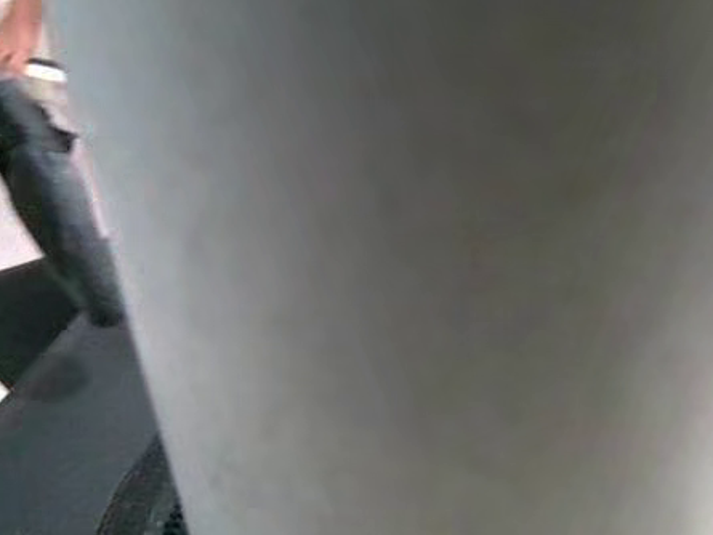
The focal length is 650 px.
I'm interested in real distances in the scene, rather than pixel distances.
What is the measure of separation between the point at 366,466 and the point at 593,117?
0.030 metres

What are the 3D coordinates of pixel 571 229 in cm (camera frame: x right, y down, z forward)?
(1.4, -0.2, 4.2)

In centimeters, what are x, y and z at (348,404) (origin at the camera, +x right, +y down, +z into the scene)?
(-0.1, 1.0, 4.7)

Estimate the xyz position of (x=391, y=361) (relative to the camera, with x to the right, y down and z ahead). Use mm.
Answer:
(2, 7, 45)

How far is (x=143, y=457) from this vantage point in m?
0.070

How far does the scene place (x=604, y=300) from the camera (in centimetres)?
4.3

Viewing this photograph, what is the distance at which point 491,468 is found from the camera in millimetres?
48

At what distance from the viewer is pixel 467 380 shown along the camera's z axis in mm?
45

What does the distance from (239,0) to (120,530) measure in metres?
0.050

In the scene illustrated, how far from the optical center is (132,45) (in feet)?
0.142

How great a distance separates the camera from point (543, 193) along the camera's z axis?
41 millimetres

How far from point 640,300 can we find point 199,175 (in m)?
0.031

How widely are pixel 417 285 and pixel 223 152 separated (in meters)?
0.016

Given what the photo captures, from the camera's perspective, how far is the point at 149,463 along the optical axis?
68mm

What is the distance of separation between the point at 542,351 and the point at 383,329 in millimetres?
11

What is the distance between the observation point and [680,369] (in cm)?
4.7

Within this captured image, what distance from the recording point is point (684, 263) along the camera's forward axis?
4.3 cm
